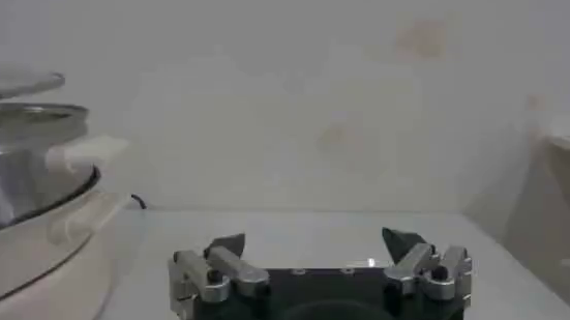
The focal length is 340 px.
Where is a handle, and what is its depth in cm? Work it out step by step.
Position in the image: (84, 222)
Edge pixels: (53, 243), (119, 194)
Apparent size = sqrt((119 - 53)^2 + (243 - 194)^2) = 82 px
Physical size: about 7.6 cm
Depth = focal length * physical size / apparent size = 340 * 7.6 / 82 = 31.5 cm
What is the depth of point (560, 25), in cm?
56.6
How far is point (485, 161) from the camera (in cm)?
62.9
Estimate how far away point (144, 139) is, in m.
0.613
